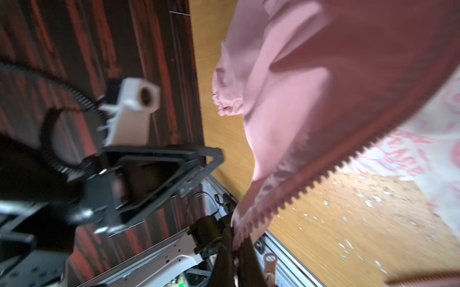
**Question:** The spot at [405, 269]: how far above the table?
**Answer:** 0 mm

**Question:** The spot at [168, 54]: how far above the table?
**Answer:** 67 mm

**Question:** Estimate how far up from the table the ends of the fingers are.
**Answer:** 190 mm

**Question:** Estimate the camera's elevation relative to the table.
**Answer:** 227 mm

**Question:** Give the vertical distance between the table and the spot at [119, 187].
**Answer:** 243 mm

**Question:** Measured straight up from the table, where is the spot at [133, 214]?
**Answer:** 238 mm

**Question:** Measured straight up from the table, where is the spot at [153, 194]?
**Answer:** 223 mm

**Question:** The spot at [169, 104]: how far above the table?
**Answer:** 88 mm

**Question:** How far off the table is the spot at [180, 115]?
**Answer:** 54 mm

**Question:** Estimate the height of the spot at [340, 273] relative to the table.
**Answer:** 0 mm

